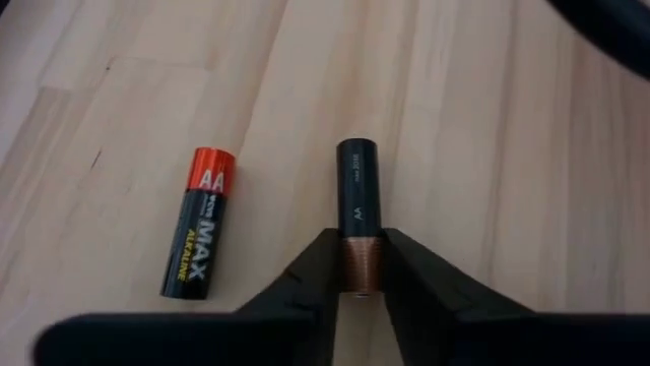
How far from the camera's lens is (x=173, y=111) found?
11.3cm

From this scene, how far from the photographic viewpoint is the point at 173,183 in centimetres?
10.7

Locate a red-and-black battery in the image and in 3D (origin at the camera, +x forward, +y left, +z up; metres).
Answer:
(203, 224), at (0.091, 0.034, -0.011)

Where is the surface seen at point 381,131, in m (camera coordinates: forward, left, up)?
(0.107, -0.018, 0.018)

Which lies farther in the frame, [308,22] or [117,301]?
[308,22]

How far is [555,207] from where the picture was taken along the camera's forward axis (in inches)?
3.87

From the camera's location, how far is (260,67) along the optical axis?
0.381 ft

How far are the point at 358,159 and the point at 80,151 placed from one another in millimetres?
95

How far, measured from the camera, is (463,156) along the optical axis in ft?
0.341

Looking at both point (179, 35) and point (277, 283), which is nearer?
point (277, 283)

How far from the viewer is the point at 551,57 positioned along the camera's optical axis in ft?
0.366

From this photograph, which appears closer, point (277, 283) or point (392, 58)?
point (277, 283)

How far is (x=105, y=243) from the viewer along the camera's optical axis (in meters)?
0.102

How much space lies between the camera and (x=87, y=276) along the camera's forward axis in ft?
0.328

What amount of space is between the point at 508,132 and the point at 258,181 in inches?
3.22

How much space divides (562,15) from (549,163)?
0.188 ft

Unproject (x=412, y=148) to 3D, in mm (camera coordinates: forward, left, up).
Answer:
(105, -27, 12)

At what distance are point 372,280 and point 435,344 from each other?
0.075 feet
